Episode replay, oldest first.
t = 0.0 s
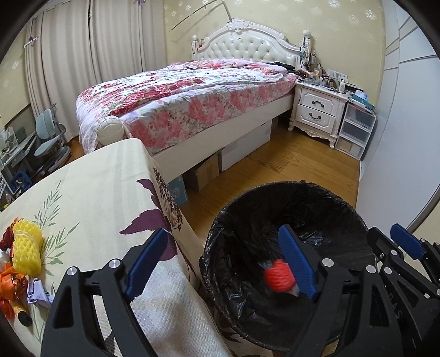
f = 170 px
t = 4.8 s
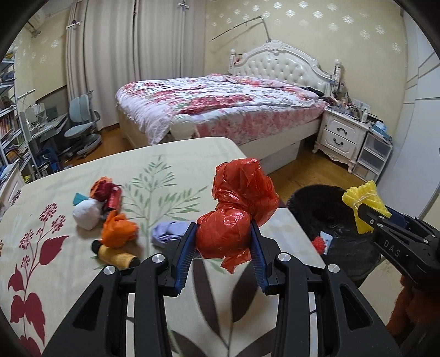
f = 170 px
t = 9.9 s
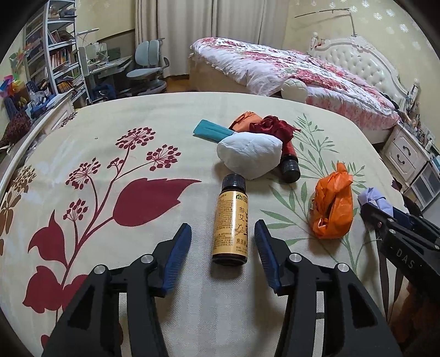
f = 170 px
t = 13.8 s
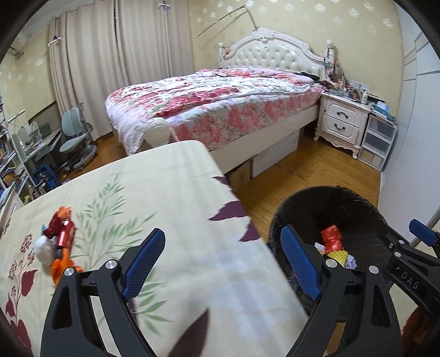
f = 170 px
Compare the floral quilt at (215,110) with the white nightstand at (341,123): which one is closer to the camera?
floral quilt

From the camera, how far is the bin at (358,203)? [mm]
284

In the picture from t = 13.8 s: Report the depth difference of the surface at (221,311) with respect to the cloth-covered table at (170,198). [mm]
-111

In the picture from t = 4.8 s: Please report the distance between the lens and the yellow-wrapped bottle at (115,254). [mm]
151

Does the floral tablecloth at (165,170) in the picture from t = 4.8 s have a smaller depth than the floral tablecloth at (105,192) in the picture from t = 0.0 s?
Nope

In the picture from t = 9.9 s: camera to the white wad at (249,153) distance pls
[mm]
142

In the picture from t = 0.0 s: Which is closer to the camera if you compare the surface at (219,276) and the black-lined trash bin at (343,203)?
surface at (219,276)

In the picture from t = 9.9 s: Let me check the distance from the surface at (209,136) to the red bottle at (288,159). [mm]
100

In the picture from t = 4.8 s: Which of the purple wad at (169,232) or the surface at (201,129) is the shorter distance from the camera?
purple wad at (169,232)

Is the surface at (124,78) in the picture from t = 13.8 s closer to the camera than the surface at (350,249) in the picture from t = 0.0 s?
Nope

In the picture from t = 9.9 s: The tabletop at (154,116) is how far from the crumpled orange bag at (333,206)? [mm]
274

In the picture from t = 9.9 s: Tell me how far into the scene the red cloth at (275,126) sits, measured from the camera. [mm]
165

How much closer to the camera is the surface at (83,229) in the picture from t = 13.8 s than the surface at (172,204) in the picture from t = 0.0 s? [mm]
183

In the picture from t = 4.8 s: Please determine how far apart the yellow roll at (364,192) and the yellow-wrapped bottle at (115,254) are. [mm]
312

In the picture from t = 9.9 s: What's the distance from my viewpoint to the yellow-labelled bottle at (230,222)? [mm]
110

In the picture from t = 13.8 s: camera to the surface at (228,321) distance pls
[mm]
113

